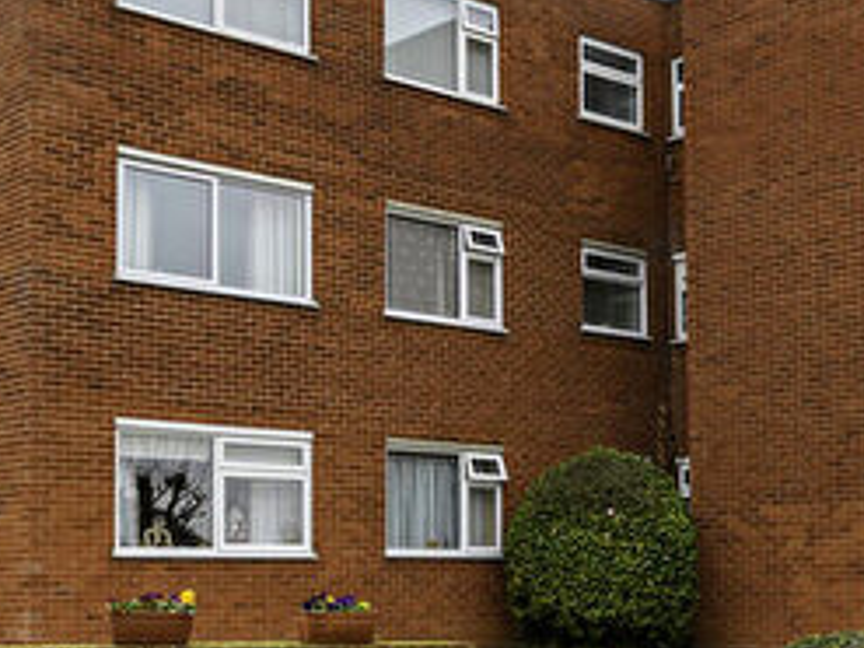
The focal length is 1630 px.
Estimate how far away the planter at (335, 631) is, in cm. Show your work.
Edges: (302, 628), (376, 628)
Actual size ≈ 37.0 cm
Size in the image = 376 - 302 = 74 px
Distance = focal length * actual size / size in the image = 1630 * 37.0 / 74 = 815.0 cm
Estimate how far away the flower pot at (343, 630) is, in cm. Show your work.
Edges: (301, 628), (376, 626)
Actual size ≈ 37.9 cm
Size in the image = sqrt((376 - 301)^2 + (628 - 626)^2) = 75 px
Distance = focal length * actual size / size in the image = 1630 * 37.9 / 75 = 823.7 cm
